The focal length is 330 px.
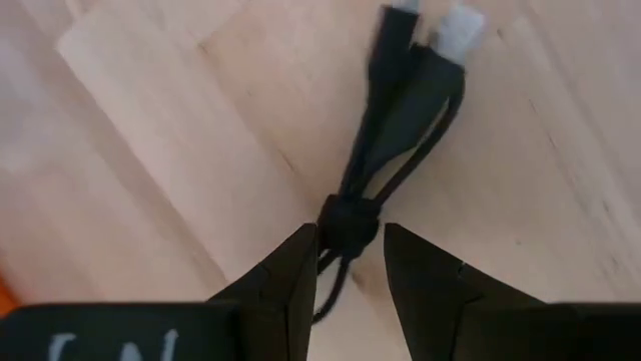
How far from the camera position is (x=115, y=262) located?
144 mm

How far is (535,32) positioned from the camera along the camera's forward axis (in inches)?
3.85

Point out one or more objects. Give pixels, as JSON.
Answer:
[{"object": "bundled black USB cable", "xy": [402, 100]}]

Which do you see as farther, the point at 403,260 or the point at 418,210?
the point at 418,210

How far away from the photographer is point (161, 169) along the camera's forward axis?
12.9cm

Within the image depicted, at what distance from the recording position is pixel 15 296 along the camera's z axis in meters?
0.157

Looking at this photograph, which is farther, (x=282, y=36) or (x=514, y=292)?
(x=282, y=36)

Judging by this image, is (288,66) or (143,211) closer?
(288,66)

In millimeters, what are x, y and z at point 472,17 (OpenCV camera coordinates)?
(46, -51, 99)

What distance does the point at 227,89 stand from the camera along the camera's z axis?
0.117 metres

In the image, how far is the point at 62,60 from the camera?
12.4cm

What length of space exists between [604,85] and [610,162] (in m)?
0.025

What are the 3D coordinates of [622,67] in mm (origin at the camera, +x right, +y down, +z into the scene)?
(90, -35, 97)

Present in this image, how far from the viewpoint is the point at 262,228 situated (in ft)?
0.422

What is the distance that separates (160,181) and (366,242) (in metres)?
0.085

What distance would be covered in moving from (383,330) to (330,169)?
7.0 cm

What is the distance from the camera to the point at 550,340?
1.50 inches

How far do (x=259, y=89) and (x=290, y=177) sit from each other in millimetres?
34
